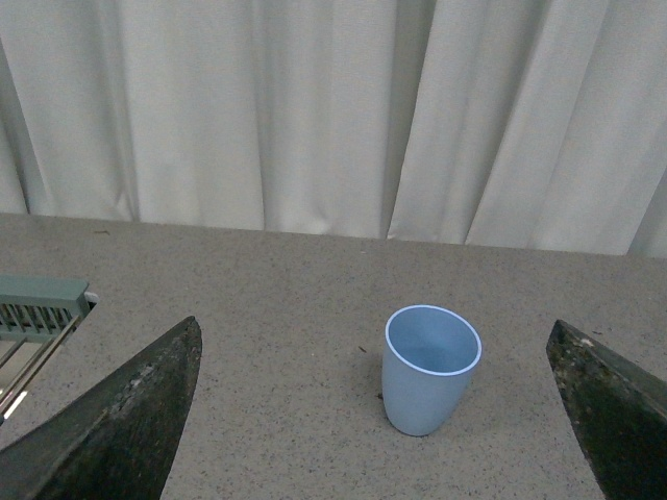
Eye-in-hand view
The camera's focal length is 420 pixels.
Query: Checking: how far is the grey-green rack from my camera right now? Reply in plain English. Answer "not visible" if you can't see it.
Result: The depth of the grey-green rack is 0.479 m.
